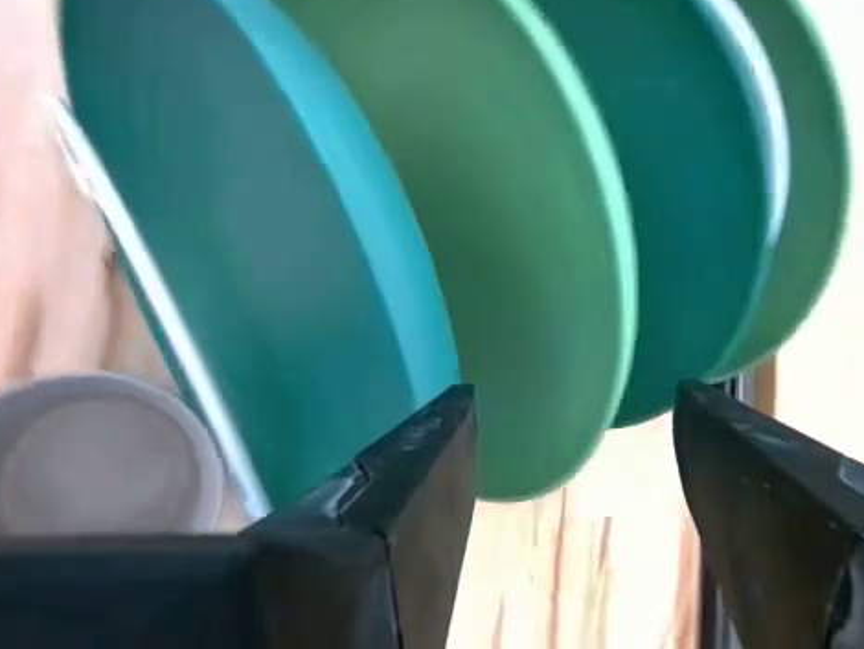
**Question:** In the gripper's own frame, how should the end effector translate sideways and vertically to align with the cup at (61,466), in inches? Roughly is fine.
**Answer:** 8 in left, 3 in down.

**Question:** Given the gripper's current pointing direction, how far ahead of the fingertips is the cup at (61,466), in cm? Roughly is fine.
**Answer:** 11 cm.

